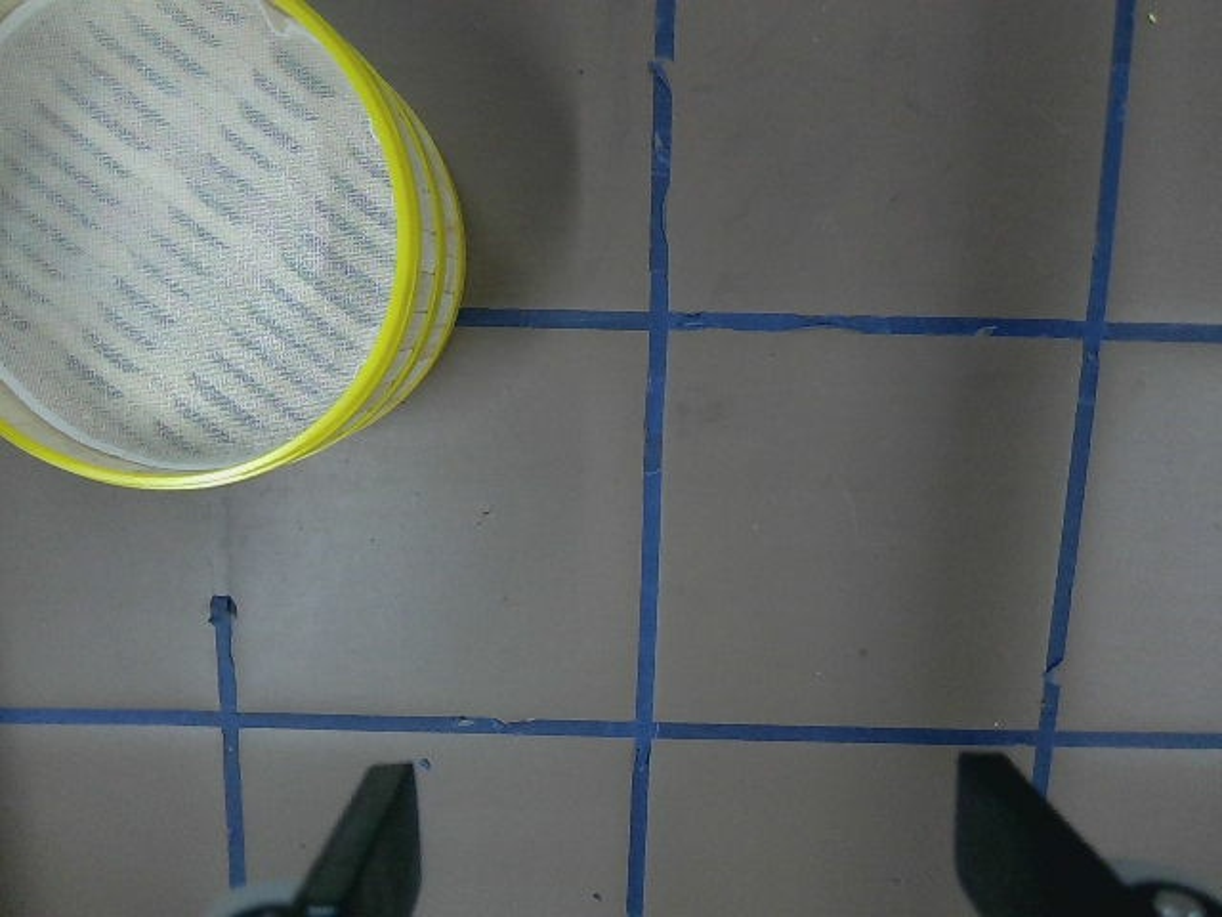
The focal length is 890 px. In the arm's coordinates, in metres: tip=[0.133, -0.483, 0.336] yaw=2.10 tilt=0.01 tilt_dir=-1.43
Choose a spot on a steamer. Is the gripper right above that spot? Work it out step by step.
Steamer: pixel (405, 287)
Going straight down, the gripper lands at: (643, 496)
Gap right in the image ≈ -0.097 m
Gap up in the image ≈ 0.106 m
Image right, in the arm's axes = (cos(yaw), sin(yaw)) = (cos(2.10), sin(2.10)) = (-0.505, 0.863)
Image up, in the arm's axes = (-sin(yaw), cos(yaw)) = (-0.863, -0.505)
Move = gap right · image right + gap up · image up = -0.097 · (-0.505, 0.863) + 0.106 · (-0.863, -0.505) = (-0.042, -0.137) m
Target = tip + move = (0.133, -0.483) + (-0.042, -0.137) = (0.091, -0.620) m
Length of the move = √((-0.042)² + (-0.137)²) = 0.143 m
Lined up (within 0.02 m)? 0.143 ≥ 0.02, so no
